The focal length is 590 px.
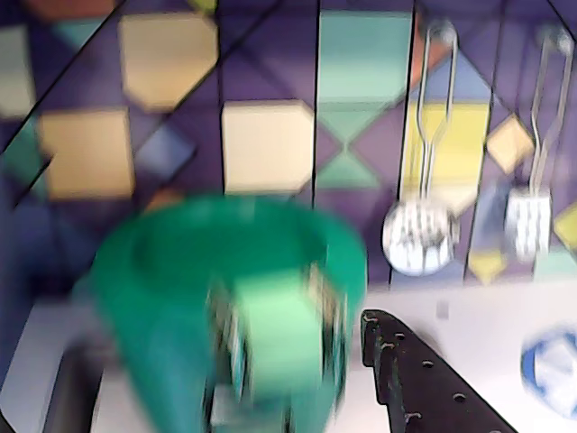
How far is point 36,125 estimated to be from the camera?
329mm

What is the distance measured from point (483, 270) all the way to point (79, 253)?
0.293m

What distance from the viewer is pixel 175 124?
34.4 cm

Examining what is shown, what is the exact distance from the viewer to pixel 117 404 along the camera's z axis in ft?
1.096

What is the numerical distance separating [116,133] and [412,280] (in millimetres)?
238

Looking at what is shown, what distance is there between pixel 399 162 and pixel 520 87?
0.302ft

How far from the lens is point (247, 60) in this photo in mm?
334

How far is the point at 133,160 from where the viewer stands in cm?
35.1

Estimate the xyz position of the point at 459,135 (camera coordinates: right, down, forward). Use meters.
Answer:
(0.098, -0.051, 0.382)

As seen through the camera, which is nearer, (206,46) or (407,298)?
(206,46)

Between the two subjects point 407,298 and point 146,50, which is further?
point 407,298

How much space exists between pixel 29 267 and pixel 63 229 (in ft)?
0.127

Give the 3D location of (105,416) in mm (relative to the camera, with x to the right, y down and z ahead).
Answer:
(-116, 115, 326)

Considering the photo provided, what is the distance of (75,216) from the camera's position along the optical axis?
36.2 centimetres

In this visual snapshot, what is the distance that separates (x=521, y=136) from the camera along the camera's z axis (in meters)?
0.391

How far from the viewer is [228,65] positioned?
1.091ft
